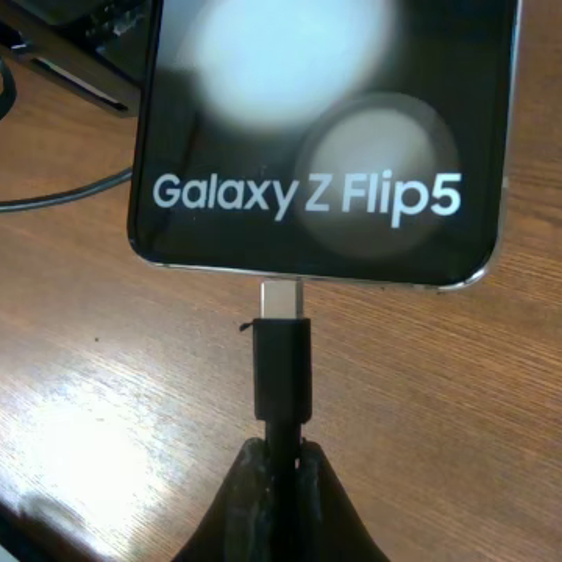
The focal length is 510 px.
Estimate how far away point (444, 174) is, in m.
0.081
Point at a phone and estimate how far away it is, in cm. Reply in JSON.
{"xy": [323, 117], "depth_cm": 8.9}
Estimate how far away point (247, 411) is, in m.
0.331
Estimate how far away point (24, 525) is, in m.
0.398
